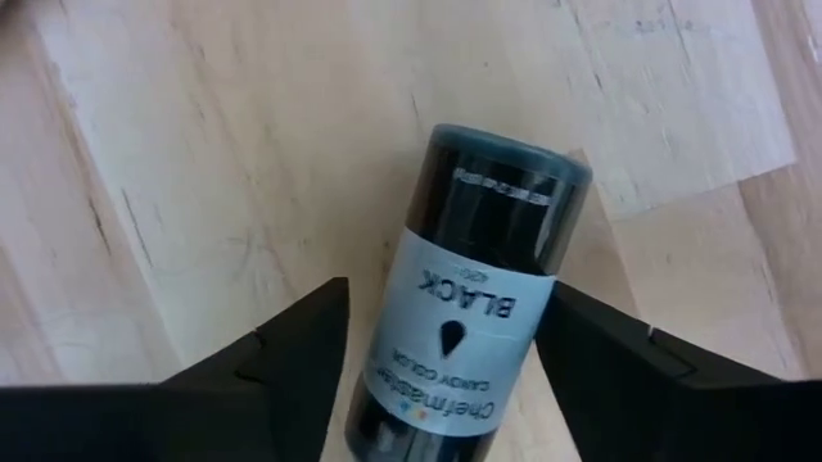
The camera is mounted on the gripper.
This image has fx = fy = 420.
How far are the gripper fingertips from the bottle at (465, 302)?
3.1 cm.
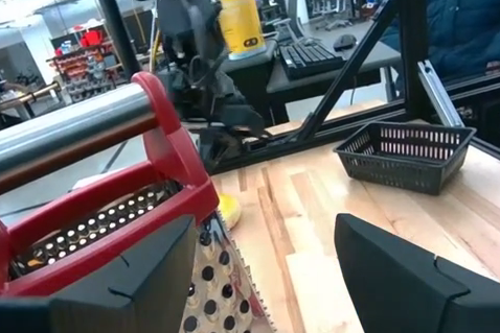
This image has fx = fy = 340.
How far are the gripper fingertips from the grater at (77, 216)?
14.2 cm.
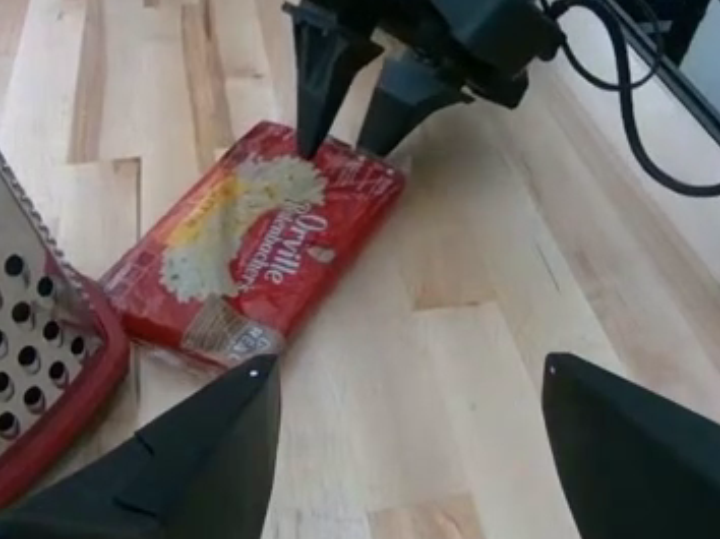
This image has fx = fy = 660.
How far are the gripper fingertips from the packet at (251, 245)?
22.4 cm.
